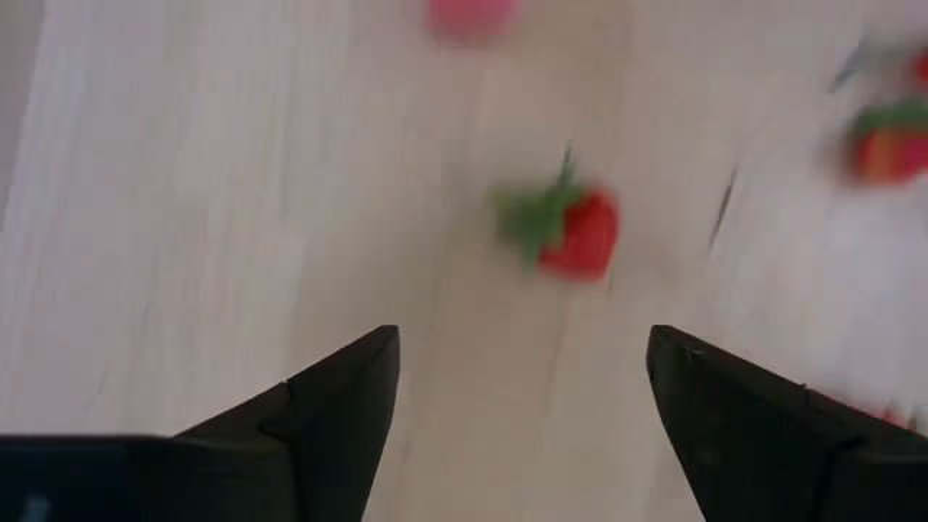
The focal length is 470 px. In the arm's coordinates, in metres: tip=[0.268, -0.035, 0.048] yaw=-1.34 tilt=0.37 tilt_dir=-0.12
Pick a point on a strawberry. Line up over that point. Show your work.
Strawberry: at (543, 219)
Going straight down, the gripper lands at: (475, 320)
Offset right in the image ~ 0.024 m
Offset up in the image ~ 0.036 m
Image right, in the arm's axes = (cos(yaw), sin(yaw)) = (cos(-1.34), sin(-1.34)) = (0.229, -0.973)
Image up, in the arm's axes = (-sin(yaw), cos(yaw)) = (0.973, 0.229)
Move = offset right * image right + offset up * image up = 0.024 * (0.229, -0.973) + 0.036 * (0.973, 0.229) = (0.041, -0.015) m
Goal = tip + move = (0.268, -0.035) + (0.041, -0.015) = (0.309, -0.050) m
Length of the move = sqrt(0.041**2 + (-0.015)**2) = 0.044 m
Lined up before moving (within 0.02 m)? 0.044 >= 0.02, so no
